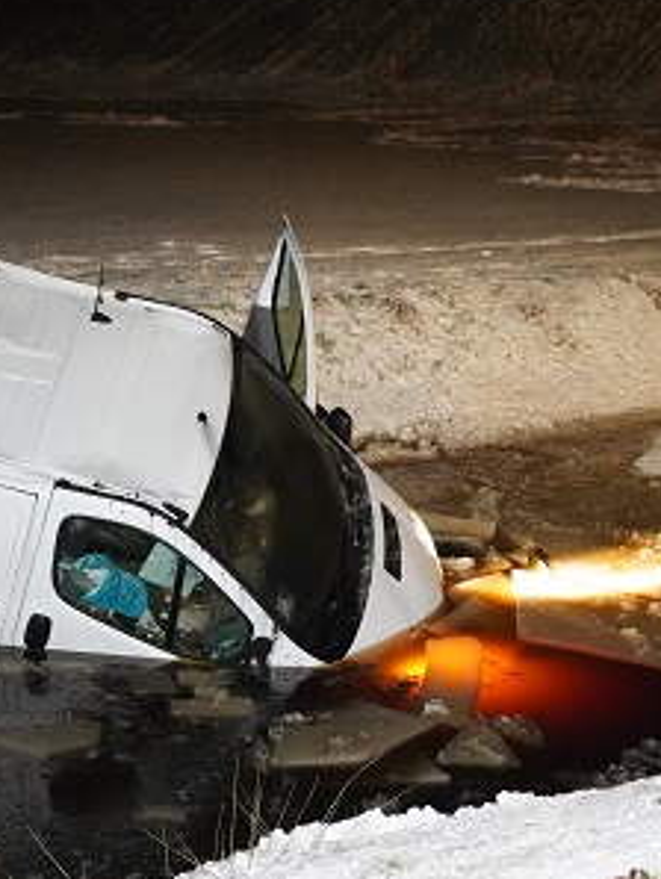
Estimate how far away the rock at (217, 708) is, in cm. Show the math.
Opposite edges: (169, 710), (254, 704)
Real size ~ 39.5 cm
Size in pixels = sqrt((254 - 169)**2 + (710 - 704)**2) = 85 px
Focal length ~ 1710 px
Depth = focal length * real size / size in pixels = 1710 * 39.5 / 85 = 794.6 cm
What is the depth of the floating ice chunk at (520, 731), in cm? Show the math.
Opposite edges: (488, 717), (544, 747)
Real size ~ 30.1 cm
Size in pixels = sqrt((544 - 488)**2 + (747 - 717)**2) = 64 px
Depth = focal length * real size / size in pixels = 1710 * 30.1 / 64 = 804.2 cm
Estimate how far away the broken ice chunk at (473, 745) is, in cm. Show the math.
Opposite edges: (435, 761), (521, 763)
Real size ~ 39.3 cm
Size in pixels = sqrt((521 - 435)**2 + (763 - 761)**2) = 86 px
Depth = focal length * real size / size in pixels = 1710 * 39.3 / 86 = 781.4 cm
